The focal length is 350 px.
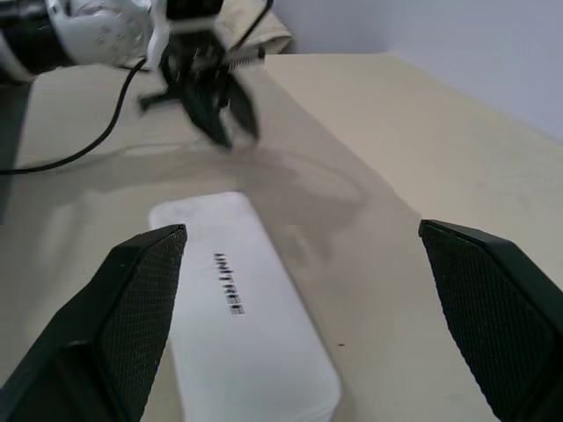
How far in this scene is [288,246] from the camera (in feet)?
1.045

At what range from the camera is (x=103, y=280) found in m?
0.065

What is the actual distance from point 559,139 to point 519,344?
691 mm

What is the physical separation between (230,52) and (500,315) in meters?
0.300

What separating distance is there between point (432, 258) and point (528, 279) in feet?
0.101

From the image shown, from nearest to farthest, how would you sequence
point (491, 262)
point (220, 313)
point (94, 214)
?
point (491, 262), point (220, 313), point (94, 214)

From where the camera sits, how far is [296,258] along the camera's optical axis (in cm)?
30.7

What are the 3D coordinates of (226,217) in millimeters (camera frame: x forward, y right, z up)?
(329, -47, -7)

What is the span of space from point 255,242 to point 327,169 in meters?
0.173

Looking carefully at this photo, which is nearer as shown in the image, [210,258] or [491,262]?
[491,262]

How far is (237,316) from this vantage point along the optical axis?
0.252m

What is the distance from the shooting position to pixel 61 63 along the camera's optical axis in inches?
12.35

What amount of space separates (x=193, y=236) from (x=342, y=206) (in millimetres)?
163

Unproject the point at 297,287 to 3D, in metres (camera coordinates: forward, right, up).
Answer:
(0.282, 0.017, -0.063)

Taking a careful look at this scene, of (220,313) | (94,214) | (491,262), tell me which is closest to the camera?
(491,262)

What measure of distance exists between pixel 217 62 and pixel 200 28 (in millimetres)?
30

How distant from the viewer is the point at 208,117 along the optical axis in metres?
0.293

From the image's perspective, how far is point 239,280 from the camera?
0.902 ft

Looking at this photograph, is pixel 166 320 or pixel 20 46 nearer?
pixel 166 320

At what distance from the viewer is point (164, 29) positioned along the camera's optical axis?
0.283m

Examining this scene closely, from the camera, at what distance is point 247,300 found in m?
0.261

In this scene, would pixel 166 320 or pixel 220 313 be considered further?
pixel 220 313

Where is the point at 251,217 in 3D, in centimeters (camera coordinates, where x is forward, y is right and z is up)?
(33.1, -2.4, -0.7)
